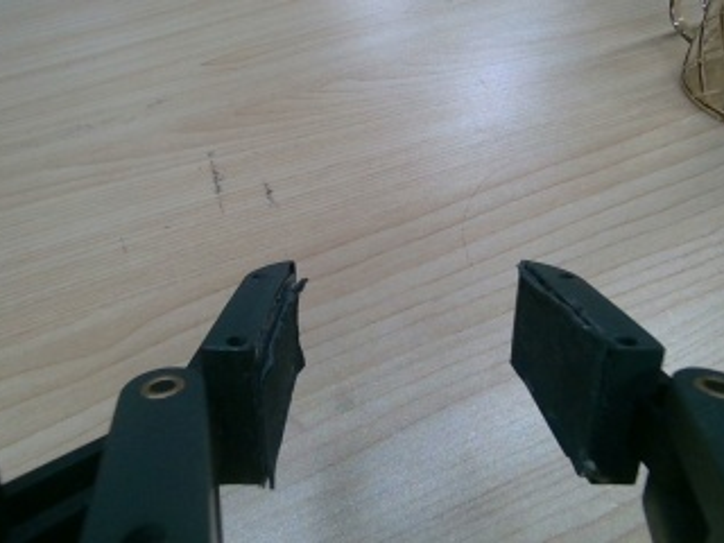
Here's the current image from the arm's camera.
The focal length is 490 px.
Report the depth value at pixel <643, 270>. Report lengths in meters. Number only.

0.176

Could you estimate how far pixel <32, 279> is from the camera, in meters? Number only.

0.195

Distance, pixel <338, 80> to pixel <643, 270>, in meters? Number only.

0.173

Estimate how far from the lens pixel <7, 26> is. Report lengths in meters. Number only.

0.326

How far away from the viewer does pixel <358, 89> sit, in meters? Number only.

0.254

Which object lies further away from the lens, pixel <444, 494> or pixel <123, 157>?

pixel <123, 157>

